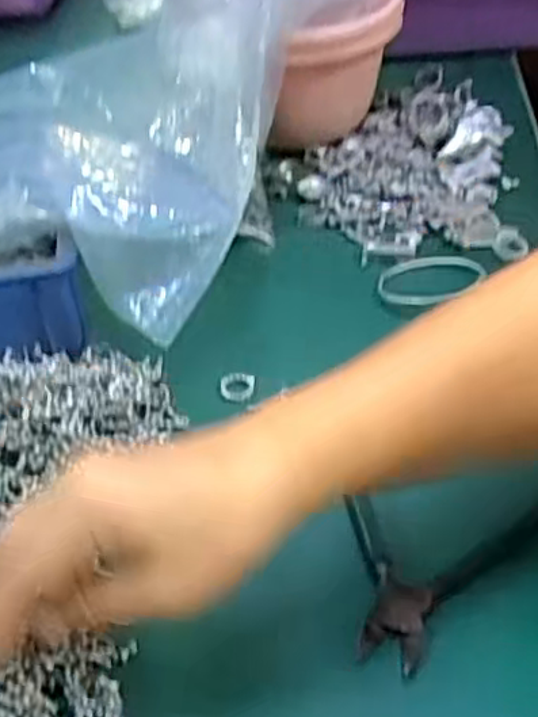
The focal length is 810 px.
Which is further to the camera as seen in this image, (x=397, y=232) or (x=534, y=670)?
(x=397, y=232)

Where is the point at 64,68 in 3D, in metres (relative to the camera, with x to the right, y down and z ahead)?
(-0.139, -0.193, 0.568)

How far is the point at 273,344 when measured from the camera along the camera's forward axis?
1.734 ft

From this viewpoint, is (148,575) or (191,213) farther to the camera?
(191,213)

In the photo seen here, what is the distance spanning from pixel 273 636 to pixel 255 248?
0.982 feet

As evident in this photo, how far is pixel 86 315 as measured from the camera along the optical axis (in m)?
0.474

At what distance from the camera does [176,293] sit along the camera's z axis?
472mm

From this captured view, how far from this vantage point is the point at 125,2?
0.902m

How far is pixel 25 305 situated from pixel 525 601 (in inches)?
12.14

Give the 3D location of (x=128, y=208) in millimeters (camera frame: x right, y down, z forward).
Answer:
(-82, -85, 480)

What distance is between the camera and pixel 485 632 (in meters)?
0.359

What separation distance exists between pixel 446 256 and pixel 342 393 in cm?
28.0

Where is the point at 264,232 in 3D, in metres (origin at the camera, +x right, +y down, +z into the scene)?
(-0.004, -0.086, 0.588)

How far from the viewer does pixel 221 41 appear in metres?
0.535

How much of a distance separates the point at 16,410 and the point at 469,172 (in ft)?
1.269

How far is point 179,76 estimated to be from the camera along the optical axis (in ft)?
1.782

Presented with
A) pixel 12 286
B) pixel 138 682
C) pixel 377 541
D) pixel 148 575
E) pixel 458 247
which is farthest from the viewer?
pixel 458 247

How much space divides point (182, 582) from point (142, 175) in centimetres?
29.3

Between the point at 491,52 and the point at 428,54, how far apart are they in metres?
0.055

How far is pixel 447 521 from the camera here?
39.5 cm

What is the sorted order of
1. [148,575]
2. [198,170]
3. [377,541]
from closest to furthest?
[148,575]
[377,541]
[198,170]

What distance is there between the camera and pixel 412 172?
61.9cm
